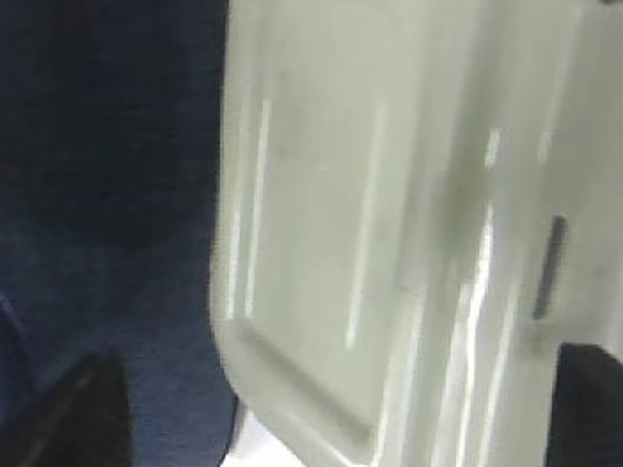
Q: In this picture, how far from the camera is the lunch box at [412, 169] in millimetres? Tell me briefly.
A: I'd estimate 152 mm.
Q: Is the spot at pixel [194, 348] at a shallower depth than the spot at pixel [494, 2]? Write 1 for yes and 0 for no.
A: 0
Q: Answer this for the image: the spot at pixel [313, 125] closer to the camera than the spot at pixel [139, 396]? Write 1 for yes and 0 for no.
A: 1
